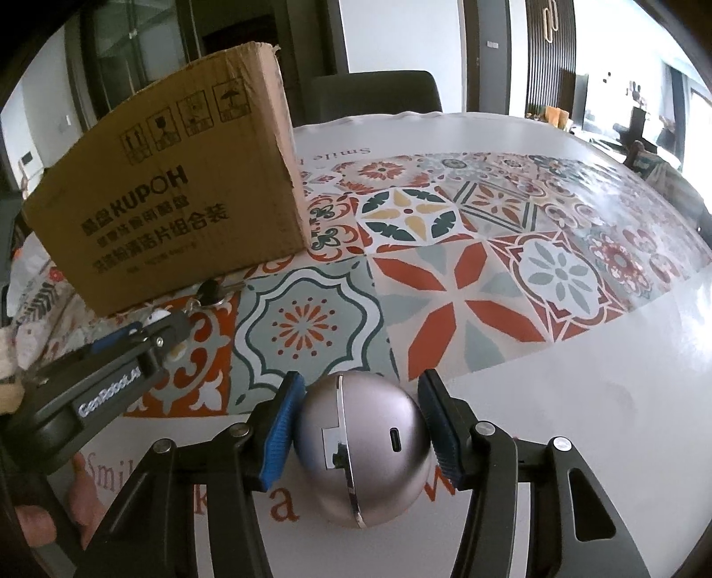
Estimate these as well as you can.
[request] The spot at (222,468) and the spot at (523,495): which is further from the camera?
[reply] The spot at (523,495)
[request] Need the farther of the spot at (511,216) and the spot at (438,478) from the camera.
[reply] The spot at (511,216)
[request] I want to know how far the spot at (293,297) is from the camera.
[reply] Roughly 17.2 cm
